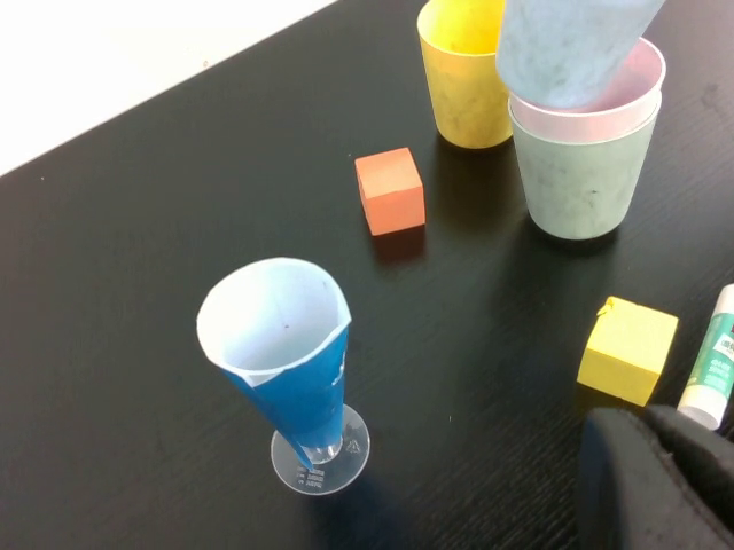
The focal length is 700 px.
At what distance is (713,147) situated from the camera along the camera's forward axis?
495 millimetres

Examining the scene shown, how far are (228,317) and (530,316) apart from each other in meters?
0.203

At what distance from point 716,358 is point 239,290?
25.1 centimetres

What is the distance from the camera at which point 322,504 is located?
0.357m

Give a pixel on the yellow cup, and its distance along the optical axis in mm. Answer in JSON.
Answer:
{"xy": [465, 75], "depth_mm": 447}

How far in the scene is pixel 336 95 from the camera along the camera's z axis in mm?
576

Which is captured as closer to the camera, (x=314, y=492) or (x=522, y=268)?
(x=314, y=492)

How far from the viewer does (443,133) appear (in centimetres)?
52.5

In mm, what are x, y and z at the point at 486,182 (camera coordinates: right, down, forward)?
(83, -71, 496)

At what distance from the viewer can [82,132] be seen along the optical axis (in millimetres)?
577

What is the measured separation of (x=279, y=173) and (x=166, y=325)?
14.9cm

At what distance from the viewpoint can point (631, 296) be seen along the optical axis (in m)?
0.421

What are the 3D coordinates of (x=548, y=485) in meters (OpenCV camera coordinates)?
(0.090, 0.102, 0.353)

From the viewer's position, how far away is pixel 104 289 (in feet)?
1.523

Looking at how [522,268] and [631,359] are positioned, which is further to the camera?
[522,268]

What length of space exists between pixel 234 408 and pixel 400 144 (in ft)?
0.796

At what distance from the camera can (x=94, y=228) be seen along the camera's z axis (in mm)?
502

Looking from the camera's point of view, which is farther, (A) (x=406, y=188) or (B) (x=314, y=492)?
(A) (x=406, y=188)
